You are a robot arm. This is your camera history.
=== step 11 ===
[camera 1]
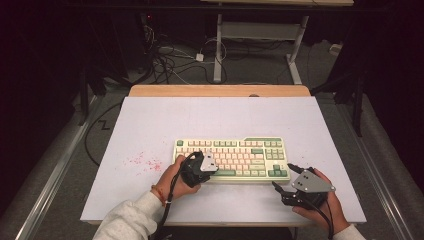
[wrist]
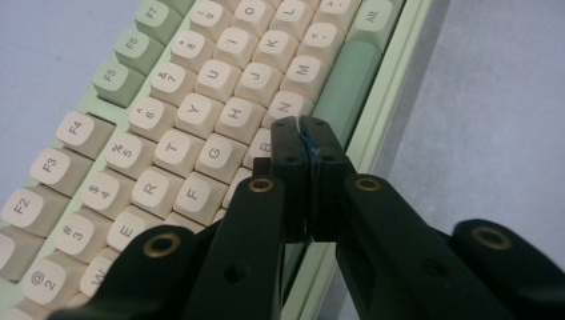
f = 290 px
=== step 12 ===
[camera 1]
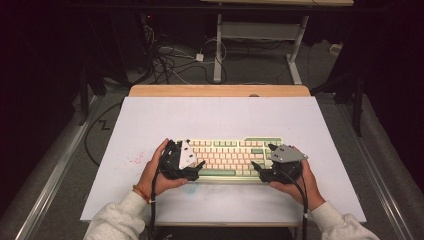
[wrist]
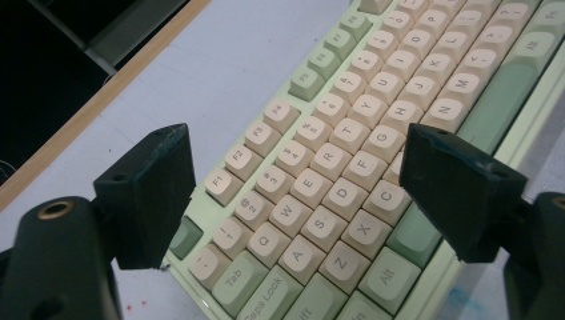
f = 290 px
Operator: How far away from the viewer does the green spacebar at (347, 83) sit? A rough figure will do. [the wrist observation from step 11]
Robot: approximately 118 millimeters
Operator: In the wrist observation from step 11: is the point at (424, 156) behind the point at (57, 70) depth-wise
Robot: nope
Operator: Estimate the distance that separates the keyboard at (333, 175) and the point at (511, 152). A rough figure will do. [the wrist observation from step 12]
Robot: approximately 84 millimeters
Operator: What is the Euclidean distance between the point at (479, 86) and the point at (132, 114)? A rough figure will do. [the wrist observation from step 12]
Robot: approximately 314 millimeters
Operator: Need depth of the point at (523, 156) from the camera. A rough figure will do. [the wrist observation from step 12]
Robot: approximately 134 millimeters
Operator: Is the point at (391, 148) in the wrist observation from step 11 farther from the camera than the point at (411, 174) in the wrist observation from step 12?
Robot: yep
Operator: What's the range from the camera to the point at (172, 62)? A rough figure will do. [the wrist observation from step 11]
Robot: approximately 138 millimeters
